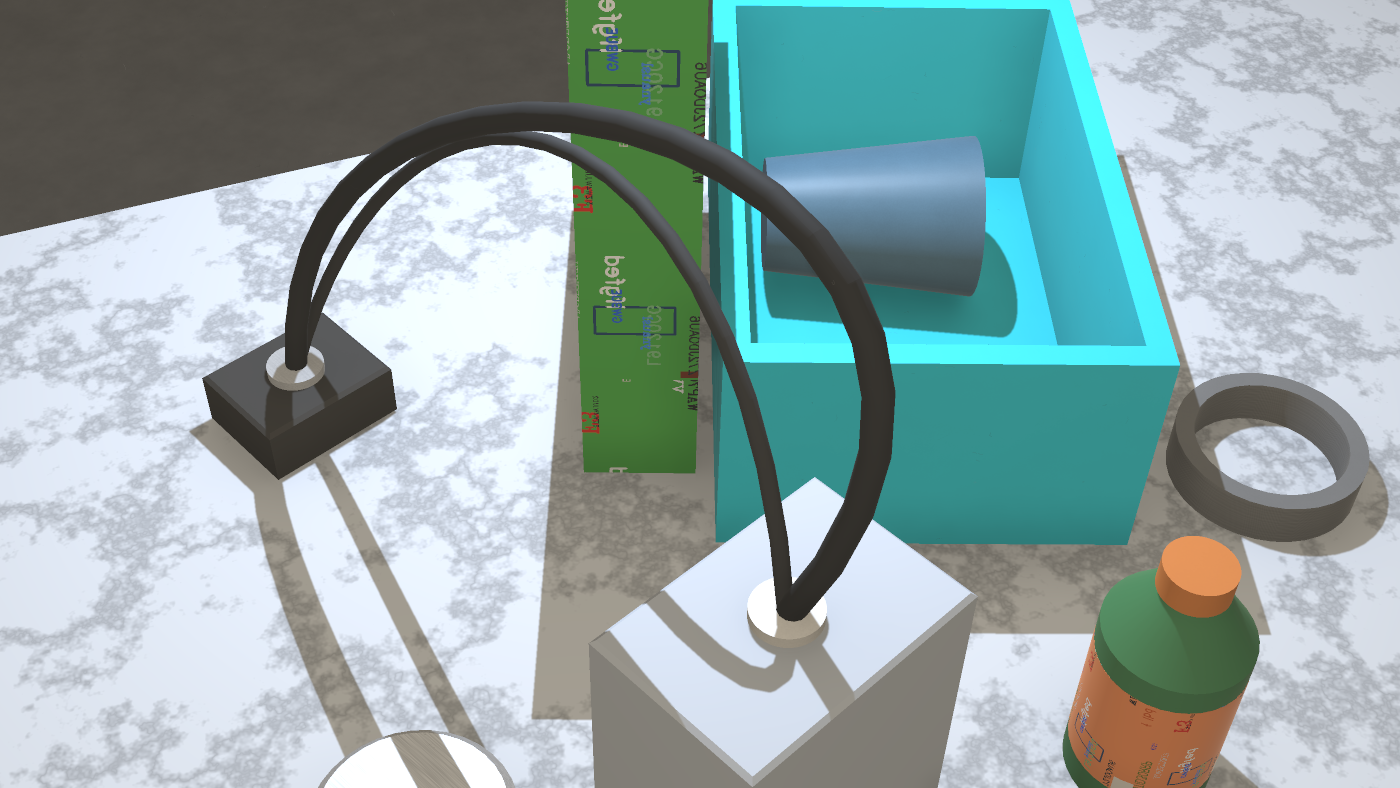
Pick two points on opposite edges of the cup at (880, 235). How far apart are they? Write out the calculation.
Real size ≈ 7.4 cm
Opposite edges: (871, 147), (886, 285)
Size in the image = √((886 − 871)² + (285 − 147)²) = 139 px
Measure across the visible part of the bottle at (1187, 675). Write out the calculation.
Real size ≈ 6.1 cm
Opposite edges: (1089, 647), (1243, 692)
Size in the image = √((1243 − 1089)² + (692 − 647)²) = 160 px
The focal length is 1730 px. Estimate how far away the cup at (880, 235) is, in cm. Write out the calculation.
Depth = focal length × real size / size in the image = 1730 × 7.4 / 139 = 92.1 cm
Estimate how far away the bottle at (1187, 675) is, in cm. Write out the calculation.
Depth = focal length × real size / size in the image = 1730 × 6.1 / 160 = 66.0 cm
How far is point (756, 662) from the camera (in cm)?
60.9
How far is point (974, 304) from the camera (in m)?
0.959
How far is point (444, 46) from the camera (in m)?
2.323
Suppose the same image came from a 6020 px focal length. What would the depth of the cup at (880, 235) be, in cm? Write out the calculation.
Depth = focal length × real size / size in the image = 6020 × 7.4 / 139 = 320.5 cm
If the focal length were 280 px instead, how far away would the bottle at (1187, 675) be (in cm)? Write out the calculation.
Depth = focal length × real size / size in the image = 280 × 6.1 / 160 = 10.7 cm
